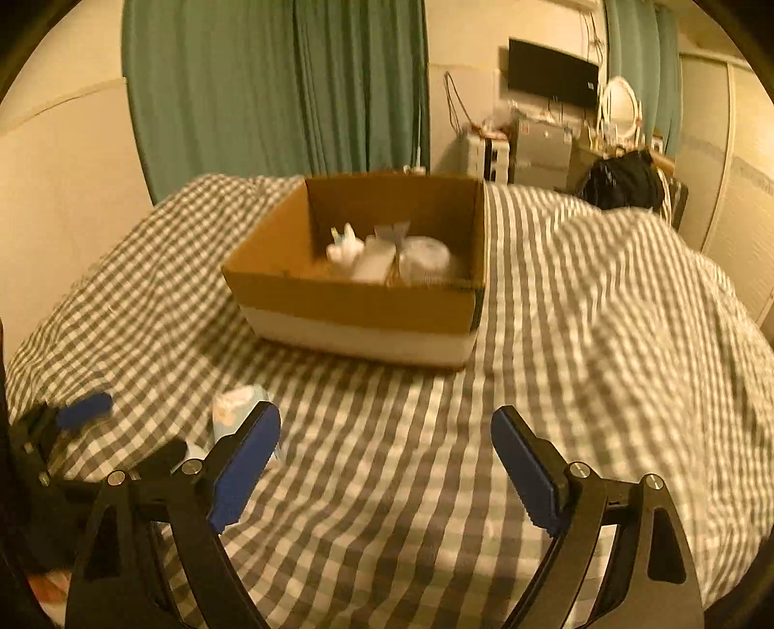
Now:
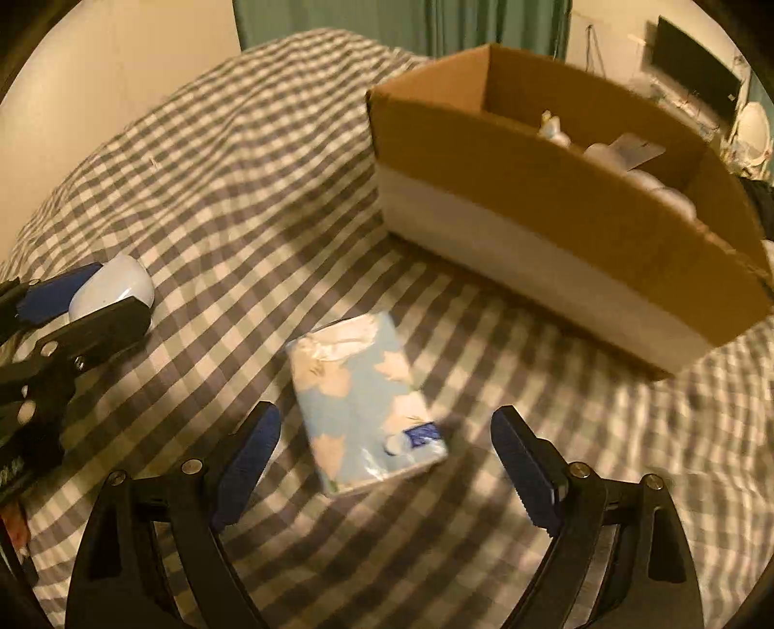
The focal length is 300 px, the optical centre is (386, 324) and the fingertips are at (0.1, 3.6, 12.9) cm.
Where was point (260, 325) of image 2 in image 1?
[198, 404]
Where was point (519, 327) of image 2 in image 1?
[337, 371]
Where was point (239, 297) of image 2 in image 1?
[184, 391]
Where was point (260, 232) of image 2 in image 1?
[187, 351]
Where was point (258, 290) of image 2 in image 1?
[193, 385]
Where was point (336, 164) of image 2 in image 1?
[224, 296]
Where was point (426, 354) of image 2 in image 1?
[285, 399]
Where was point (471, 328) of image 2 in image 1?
[307, 379]
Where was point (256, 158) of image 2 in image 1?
[175, 301]
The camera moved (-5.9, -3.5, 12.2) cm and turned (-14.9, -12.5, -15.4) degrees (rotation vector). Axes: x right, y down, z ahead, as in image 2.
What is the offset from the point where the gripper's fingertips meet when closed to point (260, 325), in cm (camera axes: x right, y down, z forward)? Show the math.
In image 1: (198, 404)
Lens distortion: too large to triangulate
Depth by eye ≈ 15.1 cm
Right of the camera ≈ -6.8 cm
Down from the camera ≈ 0.1 cm
From the fingertips = (right, down, depth) − fingertips = (-6.8, 0.1, 15.1) − (0.1, 3.6, 12.9) = (-6.9, -3.5, 2.2) cm
Would the fingertips close on that exact spot? no
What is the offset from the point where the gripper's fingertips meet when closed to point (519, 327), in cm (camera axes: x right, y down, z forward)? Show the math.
In image 1: (337, 371)
Lens distortion: too large to triangulate
Depth by eye ≈ 15.1 cm
Right of the camera ≈ 7.2 cm
Down from the camera ≈ 0.2 cm
From the fingertips = (right, down, depth) − fingertips = (7.2, 0.2, 15.1) − (0.1, 3.6, 12.9) = (7.1, -3.4, 2.2) cm
Would the fingertips close on that exact spot? no
